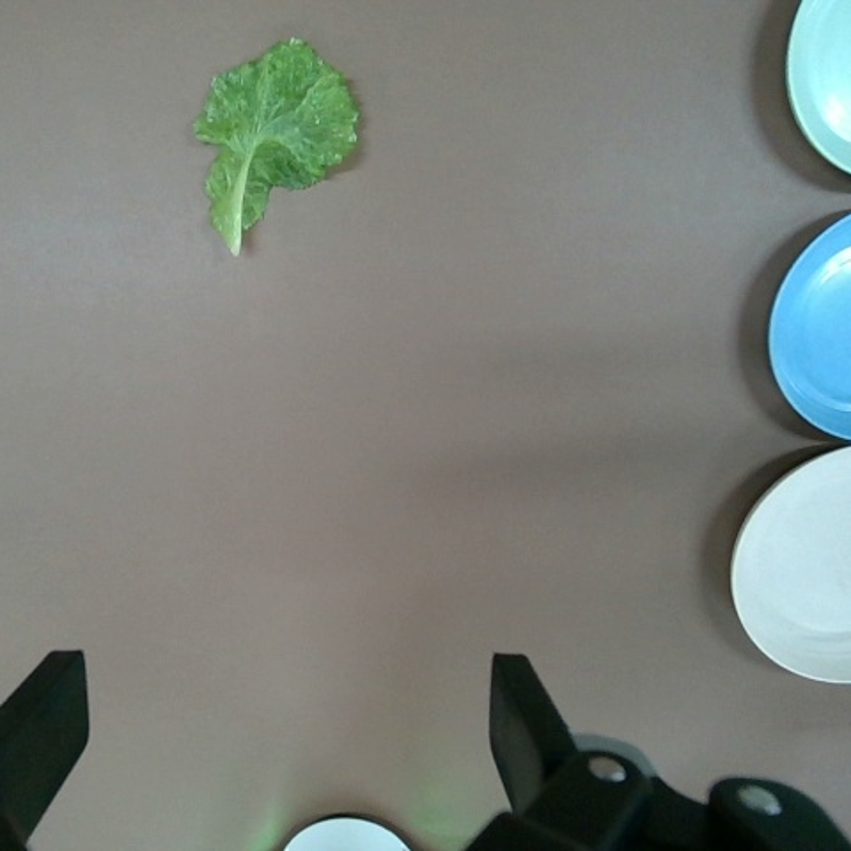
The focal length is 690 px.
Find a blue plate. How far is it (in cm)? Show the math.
Position in the image: (832, 314)
Opposite edges: (831, 227), (831, 433)
Size in the image = 433 - 227 = 206 px
Real size ≈ 17.0 cm
Distance = focal length × real size / size in the image = 690 × 17.0 / 206 = 56.9 cm
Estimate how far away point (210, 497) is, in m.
0.637
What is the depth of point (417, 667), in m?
0.663
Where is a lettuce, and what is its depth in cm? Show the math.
Position in the image: (281, 114)
Opposite edges: (206, 184), (334, 70)
Size in the image = √((334 - 206)² + (184 - 70)²) = 171 px
Real size ≈ 13.7 cm
Distance = focal length × real size / size in the image = 690 × 13.7 / 171 = 55.3 cm
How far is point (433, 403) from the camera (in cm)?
61.0
